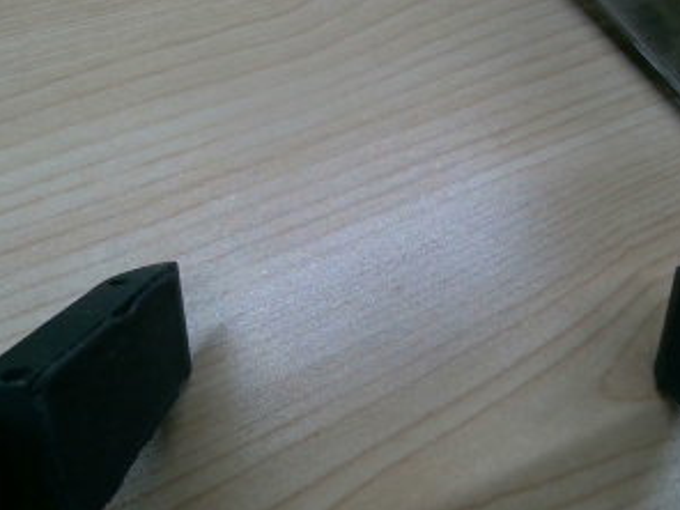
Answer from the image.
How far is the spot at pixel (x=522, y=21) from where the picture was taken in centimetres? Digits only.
14.2
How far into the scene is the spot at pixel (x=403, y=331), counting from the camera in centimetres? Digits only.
10.3
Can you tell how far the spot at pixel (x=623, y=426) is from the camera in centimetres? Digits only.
9.3
